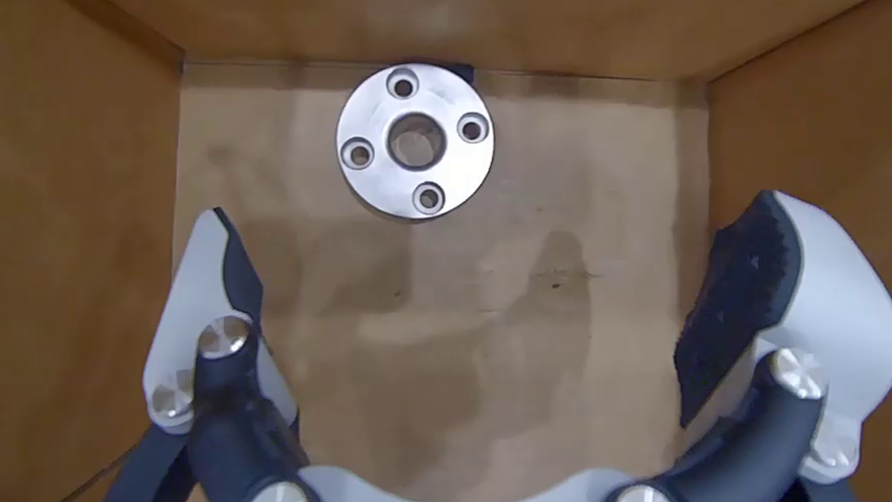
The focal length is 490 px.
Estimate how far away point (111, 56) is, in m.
0.147
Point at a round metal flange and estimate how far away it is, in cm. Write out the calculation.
Position in the image: (415, 132)
Endpoints: (336, 142), (493, 142)
Size in pixels = 493 − 336 = 157 px
Physical size ≈ 5.7 cm
Distance = focal length × physical size / size in pixels = 490 × 5.7 / 157 = 17.8 cm
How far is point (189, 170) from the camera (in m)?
0.189
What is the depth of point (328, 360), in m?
0.194
